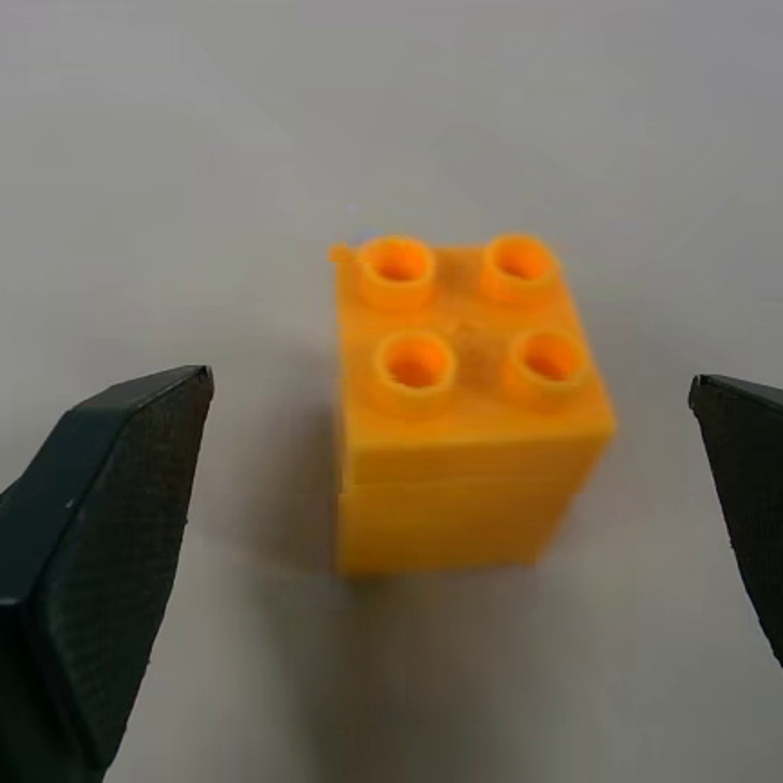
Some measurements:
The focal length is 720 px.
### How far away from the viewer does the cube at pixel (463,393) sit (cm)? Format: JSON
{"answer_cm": 9.2}

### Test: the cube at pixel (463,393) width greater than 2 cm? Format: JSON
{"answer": true}

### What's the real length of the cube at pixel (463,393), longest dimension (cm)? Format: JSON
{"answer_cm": 4.9}

